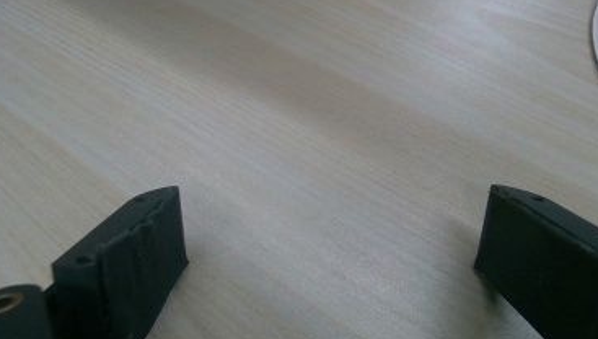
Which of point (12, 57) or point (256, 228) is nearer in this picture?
point (256, 228)

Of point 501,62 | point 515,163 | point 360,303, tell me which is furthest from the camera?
point 501,62

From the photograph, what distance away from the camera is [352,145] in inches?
4.72

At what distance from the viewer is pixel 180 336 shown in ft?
0.30

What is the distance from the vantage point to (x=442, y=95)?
5.13 inches

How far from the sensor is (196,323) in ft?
0.30

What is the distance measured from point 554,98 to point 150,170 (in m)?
0.14

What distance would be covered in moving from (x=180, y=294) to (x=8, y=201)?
0.215 ft

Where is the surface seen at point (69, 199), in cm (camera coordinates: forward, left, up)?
(11.1, 7.3, -1.0)

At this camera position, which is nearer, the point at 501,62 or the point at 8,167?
the point at 8,167

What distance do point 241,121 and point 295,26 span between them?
2.06 inches

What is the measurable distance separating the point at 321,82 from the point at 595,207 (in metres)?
0.10

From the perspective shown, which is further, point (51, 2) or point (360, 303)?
point (51, 2)

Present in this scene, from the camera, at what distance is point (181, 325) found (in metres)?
0.09

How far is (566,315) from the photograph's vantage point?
62 mm

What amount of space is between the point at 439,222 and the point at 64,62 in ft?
0.50

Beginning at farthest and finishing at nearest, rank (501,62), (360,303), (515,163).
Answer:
1. (501,62)
2. (515,163)
3. (360,303)

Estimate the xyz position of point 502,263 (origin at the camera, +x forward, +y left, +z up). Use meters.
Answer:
(0.078, -0.045, -0.021)

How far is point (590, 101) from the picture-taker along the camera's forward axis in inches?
5.05

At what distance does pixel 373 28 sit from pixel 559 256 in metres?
0.11

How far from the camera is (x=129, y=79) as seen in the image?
136mm

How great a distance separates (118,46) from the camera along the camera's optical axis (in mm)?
145

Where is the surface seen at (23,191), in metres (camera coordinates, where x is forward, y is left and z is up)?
(0.113, 0.089, -0.007)
